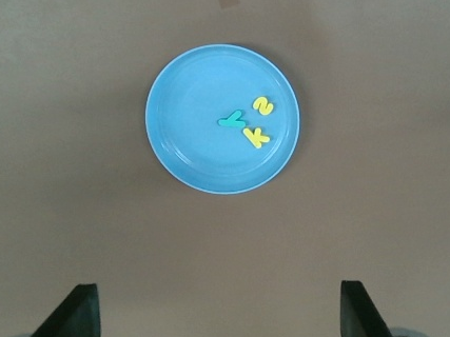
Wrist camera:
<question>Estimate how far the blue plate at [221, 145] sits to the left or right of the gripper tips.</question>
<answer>1.0 inches left</answer>
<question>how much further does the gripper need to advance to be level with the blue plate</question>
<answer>15.4 inches</answer>
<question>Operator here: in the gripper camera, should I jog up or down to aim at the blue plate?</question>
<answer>Up</answer>
